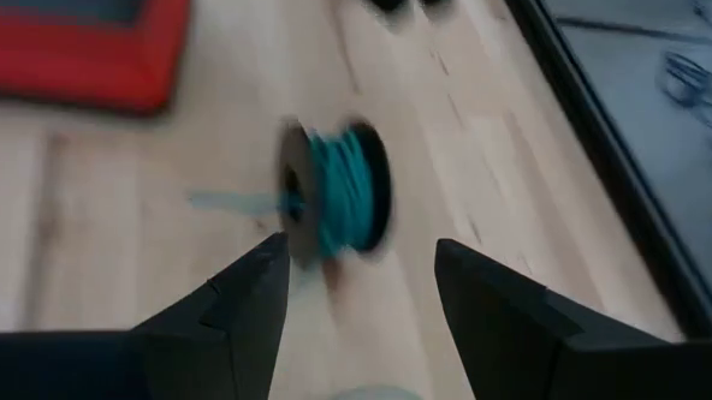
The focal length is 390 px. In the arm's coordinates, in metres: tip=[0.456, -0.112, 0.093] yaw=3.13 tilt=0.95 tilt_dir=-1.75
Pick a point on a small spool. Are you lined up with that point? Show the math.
Small spool: at (298, 183)
Going straight down, the gripper lands at: (306, 325)
Offset right in the picture ≈ -0.014 m
Offset up in the picture ≈ 0.051 m
Picture right, in the arm's axes = (cos(yaw), sin(yaw)) = (cos(3.13), sin(3.13)) = (-1.000, 0.012)
Picture up, in the arm's axes = (-sin(yaw), cos(yaw)) = (-0.012, -1.000)
Move = offset right · picture right + offset up · picture up = -0.014 · (-1.000, 0.012) + 0.051 · (-0.012, -1.000) = (0.013, -0.051) m
Goal = tip + move = (0.456, -0.112) + (0.013, -0.051) = (0.469, -0.163) m
Distance to move = √(0.013² + (-0.051)²) = 0.053 m
Lined up (within 0.02 m)? 0.053 ≥ 0.02, so no
